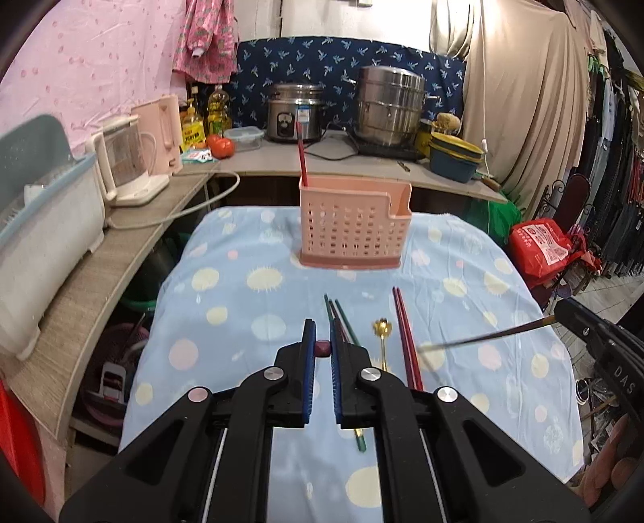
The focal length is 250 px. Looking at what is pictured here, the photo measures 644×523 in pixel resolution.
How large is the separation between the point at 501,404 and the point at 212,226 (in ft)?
2.04

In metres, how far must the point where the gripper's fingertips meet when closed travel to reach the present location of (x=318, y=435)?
0.19

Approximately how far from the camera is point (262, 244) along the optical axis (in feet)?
1.57

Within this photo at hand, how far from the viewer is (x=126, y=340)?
46.7 centimetres

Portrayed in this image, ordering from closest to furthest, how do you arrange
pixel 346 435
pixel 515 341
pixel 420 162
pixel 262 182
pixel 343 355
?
pixel 343 355 < pixel 346 435 < pixel 515 341 < pixel 262 182 < pixel 420 162

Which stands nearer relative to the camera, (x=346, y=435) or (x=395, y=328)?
(x=346, y=435)

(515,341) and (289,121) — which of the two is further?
(289,121)

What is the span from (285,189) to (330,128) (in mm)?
576

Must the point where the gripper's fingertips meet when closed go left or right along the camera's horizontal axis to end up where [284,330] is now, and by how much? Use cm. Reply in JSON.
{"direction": "left", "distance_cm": 5.3}

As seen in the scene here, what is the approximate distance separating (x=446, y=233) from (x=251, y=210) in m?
0.44

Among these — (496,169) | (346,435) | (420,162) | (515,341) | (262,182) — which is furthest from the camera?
(496,169)

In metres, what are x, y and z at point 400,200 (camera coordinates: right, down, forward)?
(0.141, -0.110, 0.422)

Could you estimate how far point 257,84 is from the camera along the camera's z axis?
0.98 metres

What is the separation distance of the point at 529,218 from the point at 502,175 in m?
0.30

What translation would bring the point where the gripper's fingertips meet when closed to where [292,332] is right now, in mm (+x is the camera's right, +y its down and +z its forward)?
(-41, 65, 202)

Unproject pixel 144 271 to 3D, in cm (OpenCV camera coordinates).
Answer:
(-47.8, 2.7, 53.9)

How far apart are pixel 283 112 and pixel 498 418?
3.562ft

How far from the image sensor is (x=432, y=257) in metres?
0.47

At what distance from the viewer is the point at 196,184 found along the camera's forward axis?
556 mm

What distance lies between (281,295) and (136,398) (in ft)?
0.90

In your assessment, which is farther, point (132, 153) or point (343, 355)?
point (132, 153)

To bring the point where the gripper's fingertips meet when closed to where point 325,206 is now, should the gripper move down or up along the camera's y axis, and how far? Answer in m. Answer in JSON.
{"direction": "up", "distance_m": 0.118}

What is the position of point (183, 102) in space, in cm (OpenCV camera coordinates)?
(-64.1, -73.3, 83.6)

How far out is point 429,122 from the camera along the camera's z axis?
0.95 meters

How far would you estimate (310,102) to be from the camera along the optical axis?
842 millimetres

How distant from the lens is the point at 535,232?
0.84m

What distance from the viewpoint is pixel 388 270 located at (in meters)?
0.44
